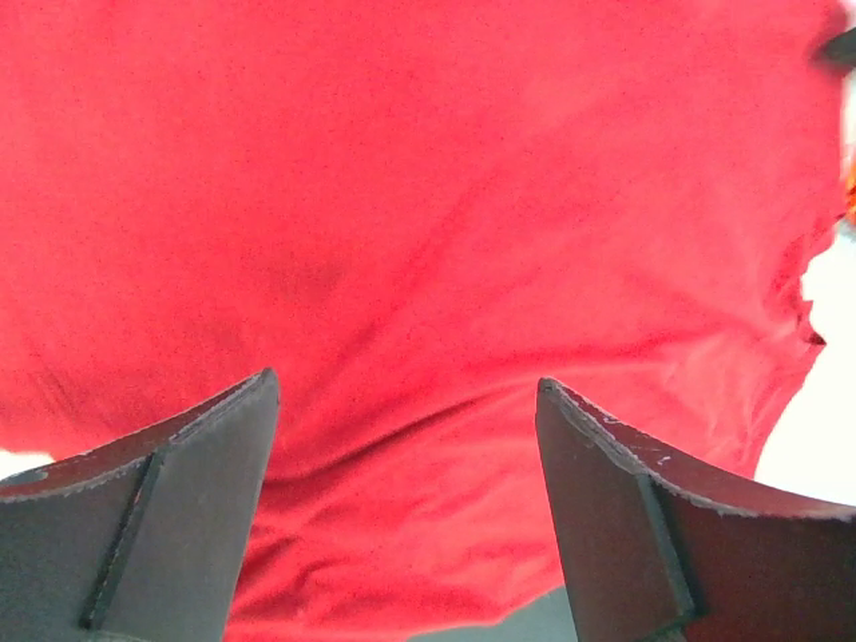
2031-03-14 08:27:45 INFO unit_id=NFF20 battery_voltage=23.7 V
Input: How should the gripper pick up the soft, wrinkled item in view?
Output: Pinch a raised fold and lift gently
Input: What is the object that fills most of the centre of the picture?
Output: A red cloth
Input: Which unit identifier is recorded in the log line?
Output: NFF20
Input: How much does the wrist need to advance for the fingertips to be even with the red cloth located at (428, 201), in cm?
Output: 14.3 centimetres
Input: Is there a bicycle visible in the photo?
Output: No, there is no bicycle visible in the photo.
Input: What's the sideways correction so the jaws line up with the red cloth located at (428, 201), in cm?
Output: 0.5 centimetres right
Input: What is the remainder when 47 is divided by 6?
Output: 5
